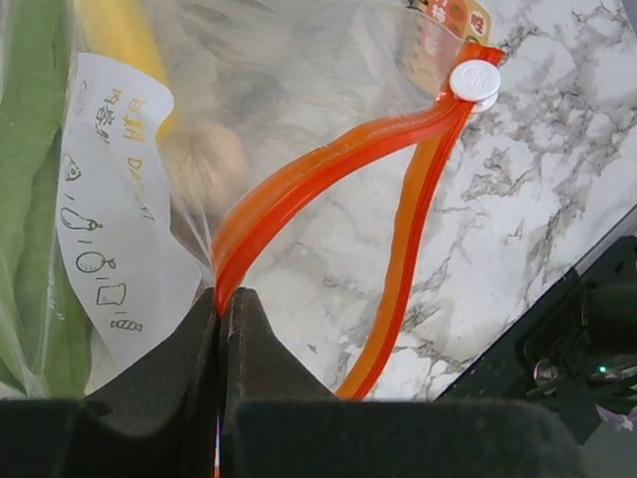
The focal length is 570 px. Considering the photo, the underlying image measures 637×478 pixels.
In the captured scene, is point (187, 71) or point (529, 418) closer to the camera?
point (529, 418)

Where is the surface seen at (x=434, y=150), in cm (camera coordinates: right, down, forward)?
(3.5, -2.7, 17.8)

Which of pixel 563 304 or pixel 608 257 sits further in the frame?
pixel 608 257

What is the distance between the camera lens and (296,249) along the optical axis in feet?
1.281

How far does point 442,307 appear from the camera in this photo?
0.457 metres

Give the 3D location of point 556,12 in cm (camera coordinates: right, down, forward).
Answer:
(22.8, -21.9, 57.3)

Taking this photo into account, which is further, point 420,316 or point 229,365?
point 420,316

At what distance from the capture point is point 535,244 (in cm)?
52.2

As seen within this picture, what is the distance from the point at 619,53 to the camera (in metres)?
0.625

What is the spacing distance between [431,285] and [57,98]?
0.983 feet

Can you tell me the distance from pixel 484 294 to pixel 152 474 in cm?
45.9

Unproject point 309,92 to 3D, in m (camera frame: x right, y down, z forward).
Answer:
(-0.007, -0.105, 0.410)

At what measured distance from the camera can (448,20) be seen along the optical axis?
1.564ft

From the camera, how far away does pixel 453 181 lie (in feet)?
1.564

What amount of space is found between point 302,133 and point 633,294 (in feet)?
1.023

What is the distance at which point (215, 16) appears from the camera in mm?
375

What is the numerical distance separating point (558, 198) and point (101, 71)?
42.7 cm

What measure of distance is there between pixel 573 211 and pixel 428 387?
23.5 centimetres

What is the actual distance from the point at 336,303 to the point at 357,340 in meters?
0.031

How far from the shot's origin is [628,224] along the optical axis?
1.969 ft

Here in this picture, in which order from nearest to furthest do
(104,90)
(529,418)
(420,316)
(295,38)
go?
(529,418) < (104,90) < (295,38) < (420,316)

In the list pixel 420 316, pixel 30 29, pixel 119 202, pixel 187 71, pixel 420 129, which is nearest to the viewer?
pixel 420 129

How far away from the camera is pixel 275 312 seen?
1.236 ft
